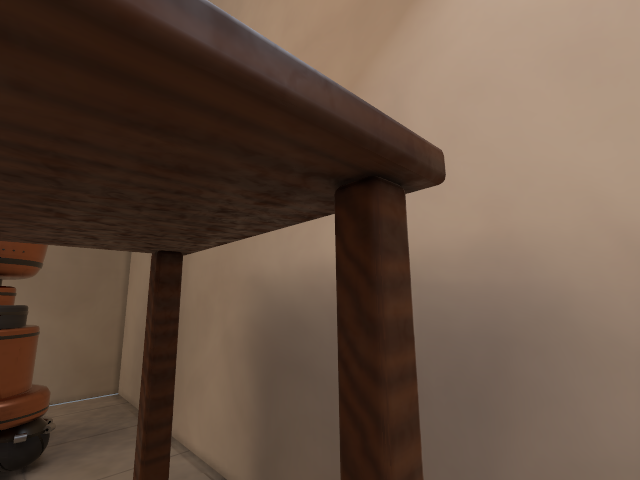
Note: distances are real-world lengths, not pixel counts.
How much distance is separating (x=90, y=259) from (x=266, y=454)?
1.867 meters

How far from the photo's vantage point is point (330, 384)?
79.2 cm

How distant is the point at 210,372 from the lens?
1241mm

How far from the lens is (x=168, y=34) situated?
0.183 meters

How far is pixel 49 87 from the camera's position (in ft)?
0.713

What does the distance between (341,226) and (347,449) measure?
24.2 cm

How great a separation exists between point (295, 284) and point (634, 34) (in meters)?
0.813

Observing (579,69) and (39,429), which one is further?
(39,429)

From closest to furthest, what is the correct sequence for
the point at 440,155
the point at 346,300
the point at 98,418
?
the point at 346,300 < the point at 440,155 < the point at 98,418

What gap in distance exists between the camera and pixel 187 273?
1.515m

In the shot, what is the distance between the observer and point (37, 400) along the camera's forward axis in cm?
118.6

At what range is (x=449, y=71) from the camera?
658 mm

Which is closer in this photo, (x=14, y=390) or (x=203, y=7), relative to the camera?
(x=203, y=7)

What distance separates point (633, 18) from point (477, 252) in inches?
15.35

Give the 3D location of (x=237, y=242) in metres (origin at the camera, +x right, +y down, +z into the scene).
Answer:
(-0.305, 0.009, 1.207)

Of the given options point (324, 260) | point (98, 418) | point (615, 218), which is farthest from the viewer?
point (98, 418)

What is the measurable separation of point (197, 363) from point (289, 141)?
1283mm

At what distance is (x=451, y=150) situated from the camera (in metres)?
0.635

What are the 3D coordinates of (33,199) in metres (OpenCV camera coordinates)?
(-0.394, -0.056, 0.448)

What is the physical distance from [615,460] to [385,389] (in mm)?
357

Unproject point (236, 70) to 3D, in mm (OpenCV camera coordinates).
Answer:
(-54, -110, 212)

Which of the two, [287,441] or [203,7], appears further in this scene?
[287,441]

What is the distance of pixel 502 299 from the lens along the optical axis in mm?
539
